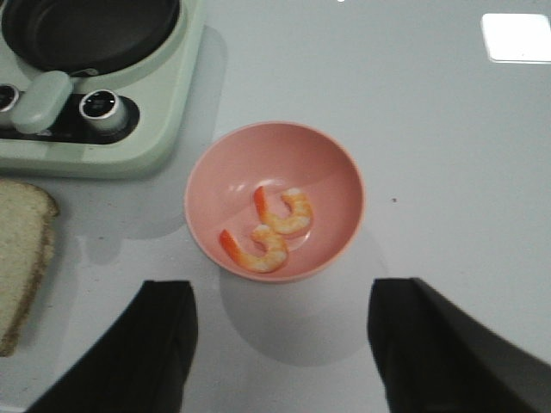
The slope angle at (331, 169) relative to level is 63 degrees.
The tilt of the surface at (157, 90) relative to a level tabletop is 1 degree.
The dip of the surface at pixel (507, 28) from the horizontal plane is 1 degree.
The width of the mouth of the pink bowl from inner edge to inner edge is 5 inches.
